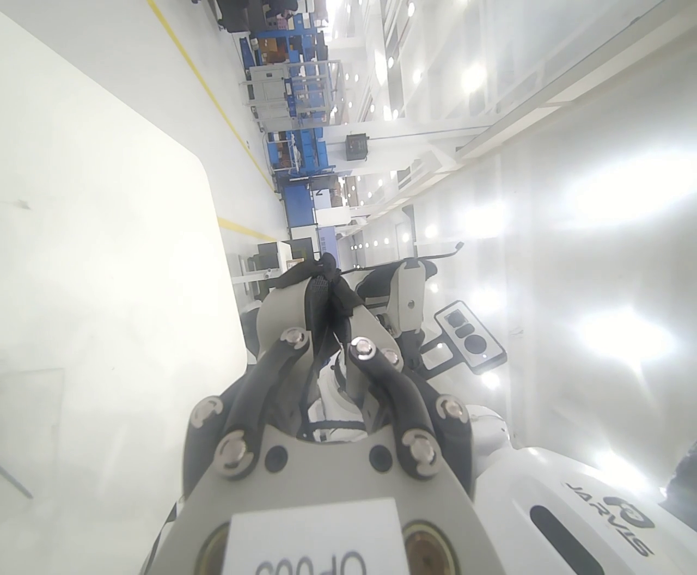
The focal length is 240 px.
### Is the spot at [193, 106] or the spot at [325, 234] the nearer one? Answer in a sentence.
Between the spot at [193, 106] and the spot at [325, 234], the one that comes first in depth is the spot at [193, 106].

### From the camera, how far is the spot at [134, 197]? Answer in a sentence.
The camera depth at the spot at [134, 197] is 0.4 m.

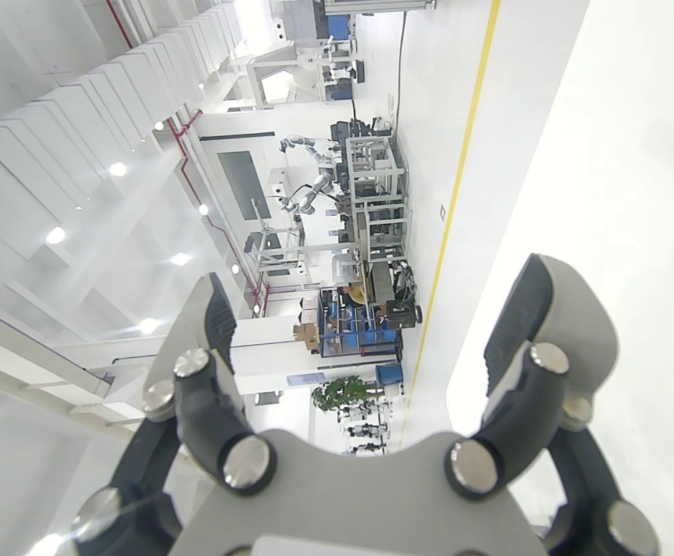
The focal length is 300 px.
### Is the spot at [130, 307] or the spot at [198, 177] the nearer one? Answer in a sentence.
Between the spot at [130, 307] and the spot at [198, 177], the one that comes first in depth is the spot at [130, 307].

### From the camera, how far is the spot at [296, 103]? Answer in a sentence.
The camera depth at the spot at [296, 103] is 6.4 m.

